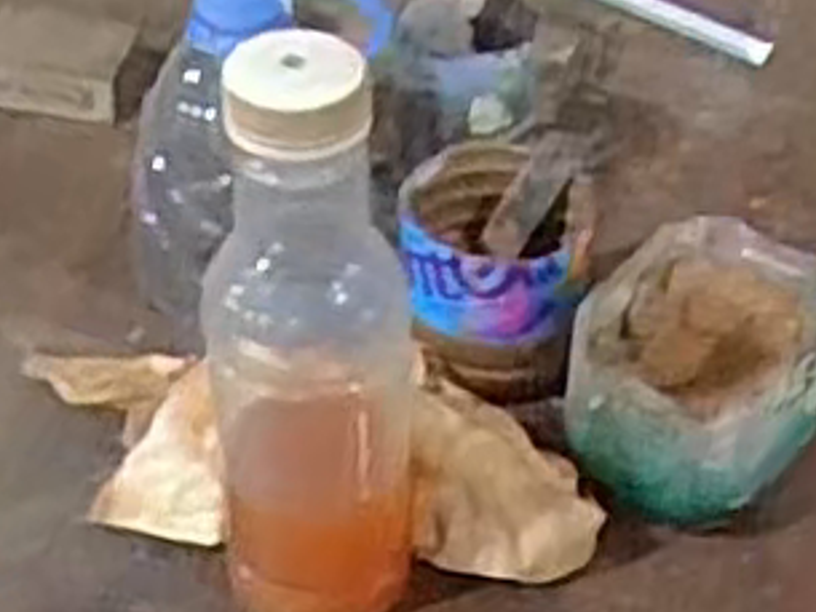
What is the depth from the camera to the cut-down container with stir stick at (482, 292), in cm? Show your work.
Edge pixels: (501, 137), (501, 402)
Physical span across the line of sight ≈ 10.3 cm
Span in pixels = 402 − 137 = 265 px
Focal length ≈ 1750 px
Distance from the camera = focal length × physical span ÷ span in pixels = 1750 × 10.3 ÷ 265 = 68.0 cm
